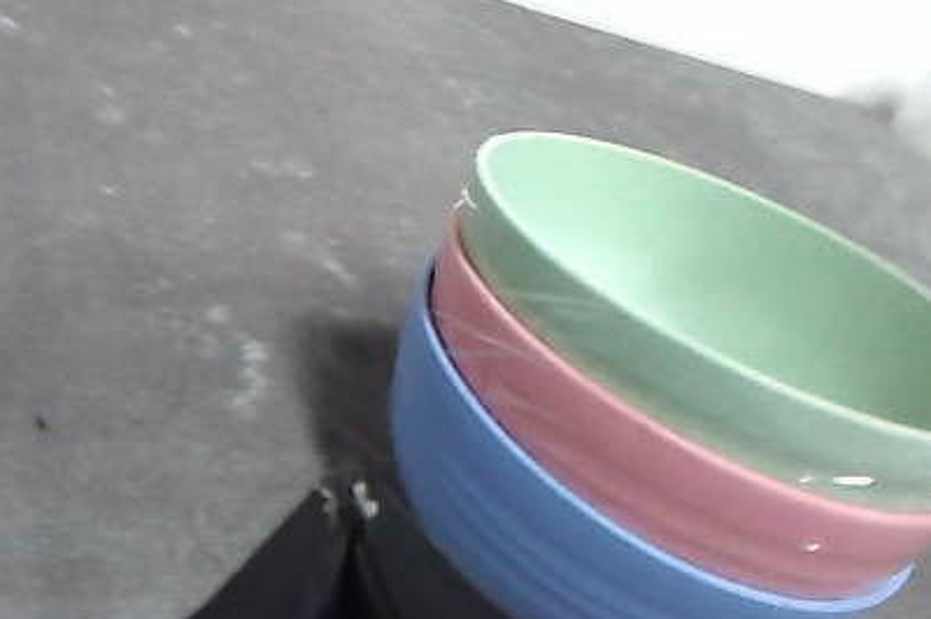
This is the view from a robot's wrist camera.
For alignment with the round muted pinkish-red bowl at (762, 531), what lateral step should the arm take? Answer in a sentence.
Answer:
The TCP must translate sideways to align with the round muted pinkish-red bowl at (762, 531), by 9.2 cm right.
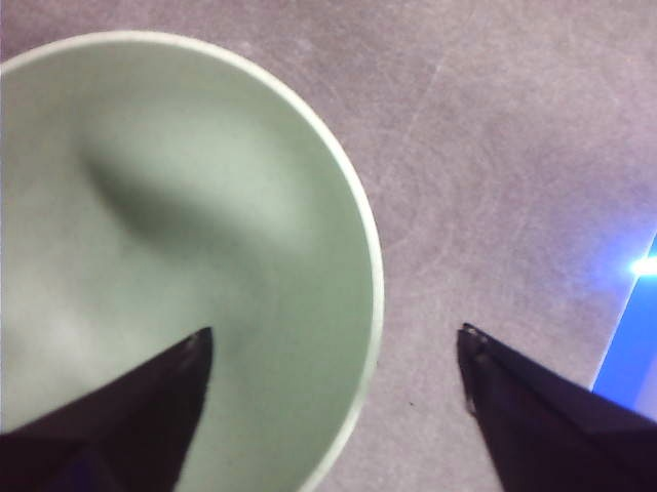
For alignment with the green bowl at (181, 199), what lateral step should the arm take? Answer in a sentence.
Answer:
The TCP must translate sideways to align with the green bowl at (181, 199), by 6.8 cm left.
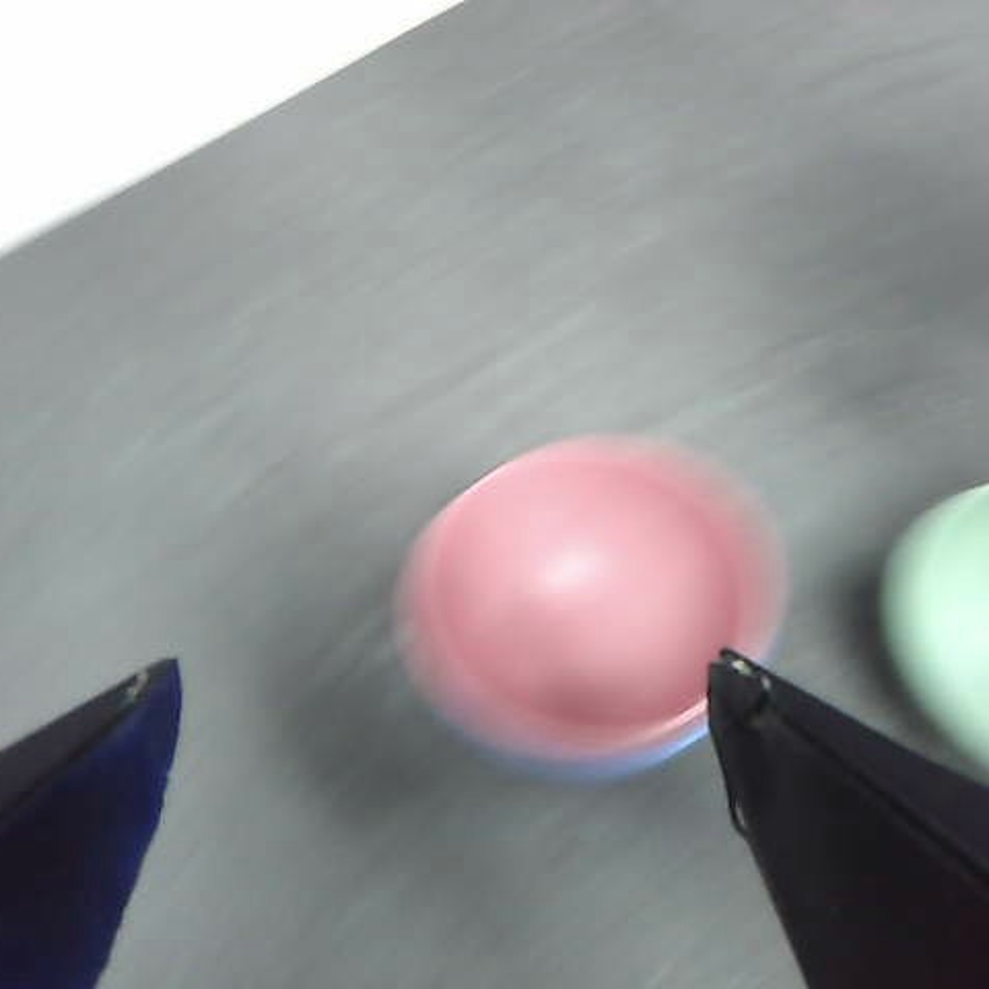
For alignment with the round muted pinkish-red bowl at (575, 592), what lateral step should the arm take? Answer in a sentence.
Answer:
The TCP must translate sideways to align with the round muted pinkish-red bowl at (575, 592), by 6.7 cm right.
